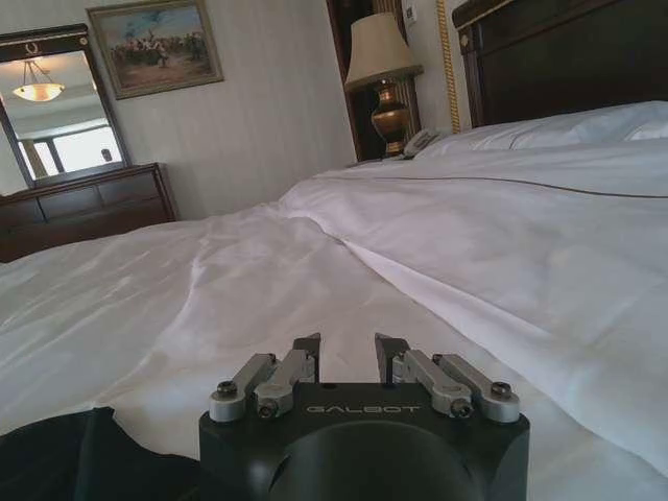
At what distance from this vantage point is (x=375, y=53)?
2005mm

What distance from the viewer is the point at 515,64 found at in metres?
1.524

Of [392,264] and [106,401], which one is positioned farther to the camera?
[392,264]

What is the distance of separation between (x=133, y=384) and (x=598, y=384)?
34.3 centimetres

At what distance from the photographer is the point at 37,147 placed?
2.785m

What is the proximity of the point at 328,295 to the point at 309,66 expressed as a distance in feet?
10.488

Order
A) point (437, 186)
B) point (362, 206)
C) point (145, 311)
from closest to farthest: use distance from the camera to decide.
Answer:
point (145, 311) → point (437, 186) → point (362, 206)

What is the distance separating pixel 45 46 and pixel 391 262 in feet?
10.769

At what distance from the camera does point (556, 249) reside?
297 mm

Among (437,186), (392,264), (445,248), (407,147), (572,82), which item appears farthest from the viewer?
(407,147)

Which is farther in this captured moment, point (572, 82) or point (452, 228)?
point (572, 82)

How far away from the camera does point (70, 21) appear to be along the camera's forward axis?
2.731m

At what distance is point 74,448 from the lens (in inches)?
10.04

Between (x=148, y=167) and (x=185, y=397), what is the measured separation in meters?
2.648

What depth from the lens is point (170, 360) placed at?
37.7 centimetres

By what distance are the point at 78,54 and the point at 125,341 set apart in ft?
10.205

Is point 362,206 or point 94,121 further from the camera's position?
point 94,121

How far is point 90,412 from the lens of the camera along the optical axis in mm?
290

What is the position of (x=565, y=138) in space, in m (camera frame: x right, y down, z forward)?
(0.556, -0.273, 0.959)

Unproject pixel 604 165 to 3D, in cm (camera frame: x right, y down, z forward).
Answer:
(28.5, -9.1, 42.0)

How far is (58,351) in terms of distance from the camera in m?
0.429

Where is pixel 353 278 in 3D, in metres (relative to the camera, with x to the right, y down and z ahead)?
(0.027, 0.029, 0.476)

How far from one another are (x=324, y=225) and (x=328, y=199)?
0.266 feet
